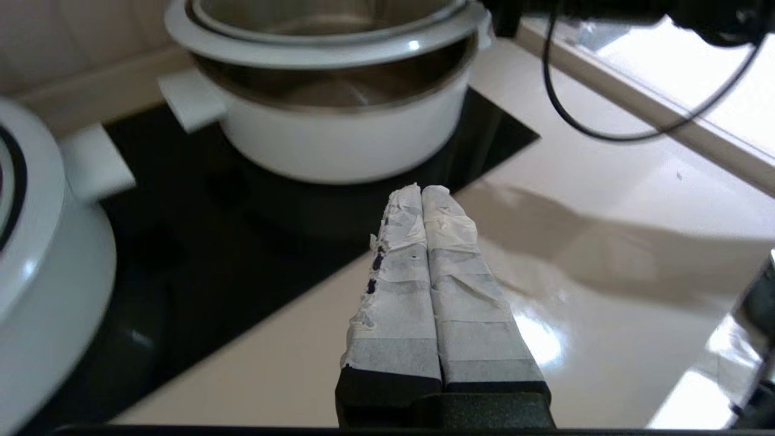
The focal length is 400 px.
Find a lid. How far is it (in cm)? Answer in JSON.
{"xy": [286, 44], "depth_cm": 32.2}
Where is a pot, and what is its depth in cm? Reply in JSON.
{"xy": [57, 246], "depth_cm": 29.2}
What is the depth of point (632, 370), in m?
0.35
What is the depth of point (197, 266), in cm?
39.0
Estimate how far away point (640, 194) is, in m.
0.48
